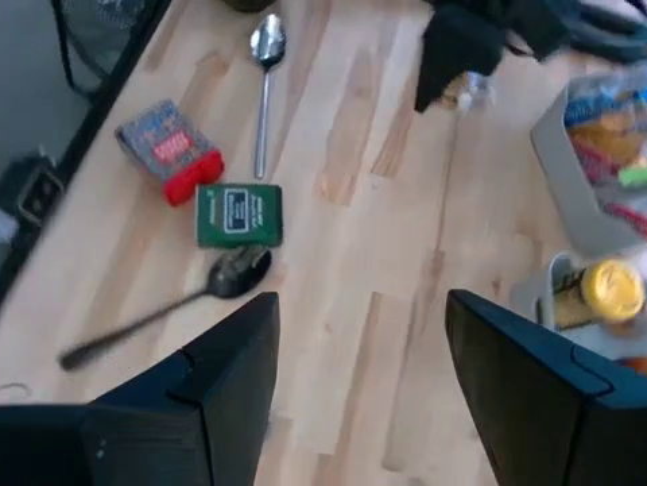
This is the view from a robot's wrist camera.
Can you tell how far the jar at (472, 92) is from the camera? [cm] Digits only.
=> 54.0
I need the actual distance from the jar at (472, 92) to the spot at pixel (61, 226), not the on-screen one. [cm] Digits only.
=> 48.2
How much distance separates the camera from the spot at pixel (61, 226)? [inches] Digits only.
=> 16.6
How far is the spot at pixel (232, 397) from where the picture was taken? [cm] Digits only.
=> 7.1
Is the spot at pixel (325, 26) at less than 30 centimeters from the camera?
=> no
